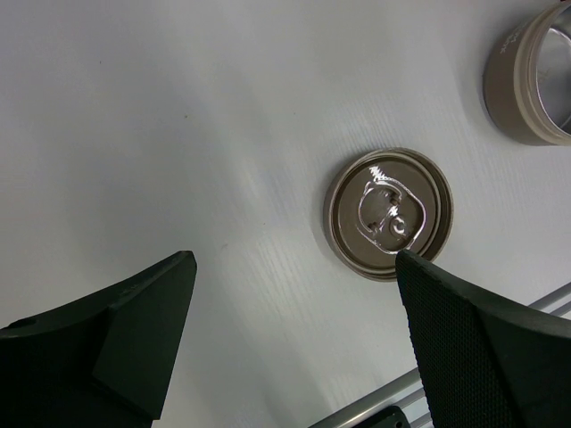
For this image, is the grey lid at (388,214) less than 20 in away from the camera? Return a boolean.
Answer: true
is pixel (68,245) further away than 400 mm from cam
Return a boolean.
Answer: false
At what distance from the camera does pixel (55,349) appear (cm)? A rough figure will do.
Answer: around 7 cm
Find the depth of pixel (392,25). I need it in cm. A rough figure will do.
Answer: around 29 cm
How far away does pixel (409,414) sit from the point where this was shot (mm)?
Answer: around 345 mm
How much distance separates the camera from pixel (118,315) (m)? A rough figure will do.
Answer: around 0.09 m
